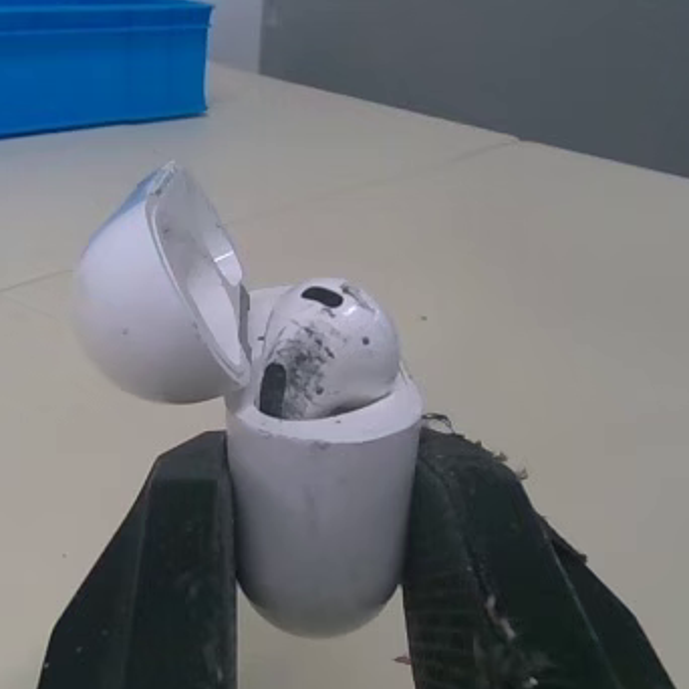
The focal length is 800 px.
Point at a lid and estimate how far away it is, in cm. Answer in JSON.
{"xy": [162, 301], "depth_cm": 7.2}
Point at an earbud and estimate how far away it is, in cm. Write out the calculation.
Position in the image: (333, 351)
Edge pixels: (328, 279), (328, 416)
Size in the image = 416 − 279 = 137 px
Actual size ≈ 1.4 cm
Distance from the camera = focal length × actual size ÷ size in the image = 800 × 1.4 ÷ 137 = 8.2 cm
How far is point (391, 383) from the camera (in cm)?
7.9
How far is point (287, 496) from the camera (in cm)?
7.6
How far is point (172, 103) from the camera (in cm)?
62.0
